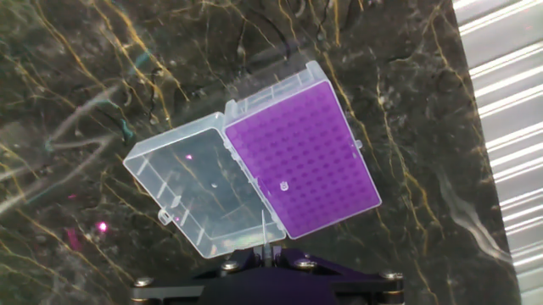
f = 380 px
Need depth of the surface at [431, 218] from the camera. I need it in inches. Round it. Approximately 15 in
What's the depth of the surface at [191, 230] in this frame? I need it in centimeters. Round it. Approximately 35 cm
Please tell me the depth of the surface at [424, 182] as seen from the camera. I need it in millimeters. Approximately 364 mm
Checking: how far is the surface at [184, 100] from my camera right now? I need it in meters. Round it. Approximately 0.30 m
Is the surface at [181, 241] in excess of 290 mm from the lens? Yes
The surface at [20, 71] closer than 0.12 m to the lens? No
